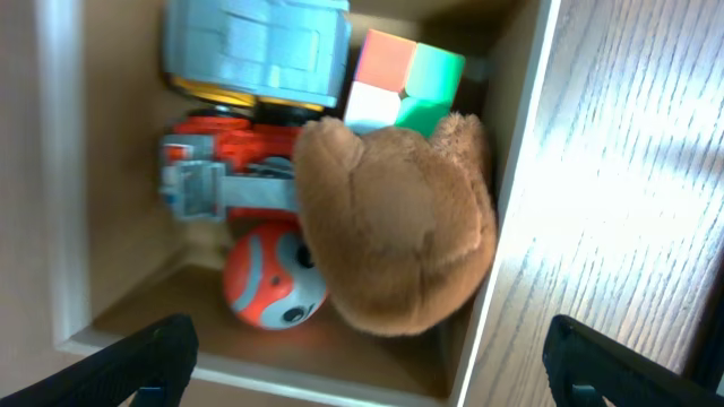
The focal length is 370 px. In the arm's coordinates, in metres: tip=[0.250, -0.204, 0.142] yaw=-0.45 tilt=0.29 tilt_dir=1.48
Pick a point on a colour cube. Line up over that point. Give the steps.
Colour cube: at (408, 72)
Going straight down, the gripper lands at: (373, 272)
Offset right in the picture ≈ 0.012 m
Offset up in the picture ≈ 0.080 m
Picture right, in the arm's axes = (cos(yaw), sin(yaw)) = (cos(-0.45), sin(-0.45)) = (0.900, -0.435)
Picture up, in the arm's axes = (-sin(yaw), cos(yaw)) = (0.435, 0.900)
Move = offset right * picture right + offset up * picture up = 0.012 * (0.900, -0.435) + 0.080 * (0.435, 0.900) = (0.046, 0.067) m
Goal = tip + move = (0.250, -0.204) + (0.046, 0.067) = (0.296, -0.137) m
Distance to move = sqrt(0.046^2 + 0.067^2) = 0.081 m
Already lined up (within 0.02 m)? 0.081 >= 0.02, so no
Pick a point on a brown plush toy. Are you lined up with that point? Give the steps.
Brown plush toy: at (398, 214)
Going straight down, the gripper lands at: (373, 272)
Offset right in the picture ≈ 0.009 m
Offset up in the picture ≈ 0.022 m
Picture right, in the arm's axes = (cos(yaw), sin(yaw)) = (cos(-0.45), sin(-0.45)) = (0.900, -0.435)
Picture up, in the arm's axes = (-sin(yaw), cos(yaw)) = (0.435, 0.900)
Move = offset right * picture right + offset up * picture up = 0.009 * (0.900, -0.435) + 0.022 * (0.435, 0.900) = (0.018, 0.016) m
Goal = tip + move = (0.250, -0.204) + (0.018, 0.016) = (0.268, -0.188) m
Distance to move = sqrt(0.018^2 + 0.016^2) = 0.024 m
Lined up (within 0.02 m)? 0.024 >= 0.02, so no
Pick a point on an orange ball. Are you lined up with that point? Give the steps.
Orange ball: at (275, 287)
Going straight down, the gripper lands at: (373, 272)
Offset right in the picture ≈ -0.050 m
Offset up in the picture ≈ -0.023 m
Picture right, in the arm's axes = (cos(yaw), sin(yaw)) = (cos(-0.45), sin(-0.45)) = (0.900, -0.435)
Picture up, in the arm's axes = (-sin(yaw), cos(yaw)) = (0.435, 0.900)
Move = offset right * picture right + offset up * picture up = -0.050 * (0.900, -0.435) + (-0.023) * (0.435, 0.900) = (-0.055, 0.001) m
Goal = tip + move = (0.250, -0.204) + (-0.055, 0.001) = (0.195, -0.203) m
Distance to move = sqrt((-0.055)^2 + 0.001^2) = 0.055 m
Lined up (within 0.02 m)? 0.055 >= 0.02, so no
